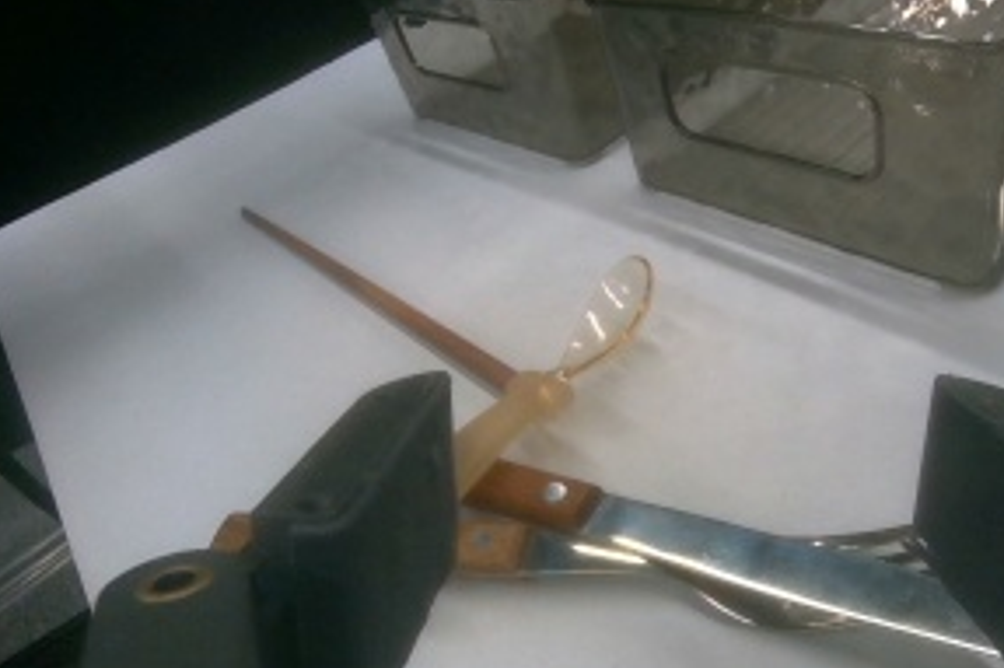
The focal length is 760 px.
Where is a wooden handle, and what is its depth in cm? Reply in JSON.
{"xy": [550, 501], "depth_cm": 19.2}
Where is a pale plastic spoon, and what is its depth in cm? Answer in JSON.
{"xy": [533, 400], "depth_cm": 20.9}
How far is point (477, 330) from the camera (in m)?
0.27
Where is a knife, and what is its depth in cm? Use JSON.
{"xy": [844, 585], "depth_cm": 16.2}
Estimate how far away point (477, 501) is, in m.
0.20
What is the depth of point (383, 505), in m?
0.07
